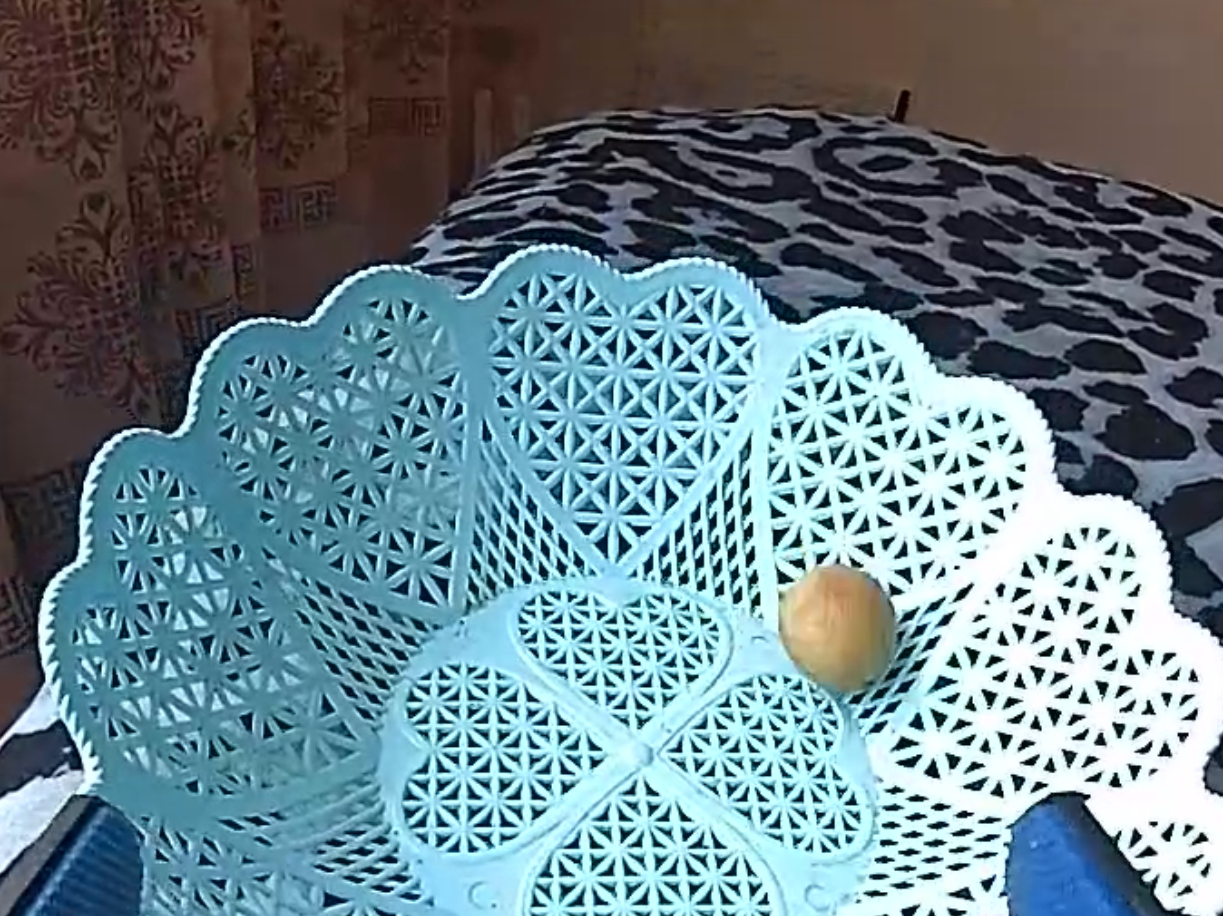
Is the small tan fruit at pixel (x=831, y=624) sitting left or right of the light blue lattice basket at pixel (x=508, y=846) in the photo?
right
From what you can see, is the small tan fruit at pixel (x=831, y=624) too wide to fit between fingers opened to 4 centimeters? Return a boolean.
False
To place the small tan fruit at pixel (x=831, y=624) at the light blue lattice basket at pixel (x=508, y=846), would a person move it down or up in the picture?
down
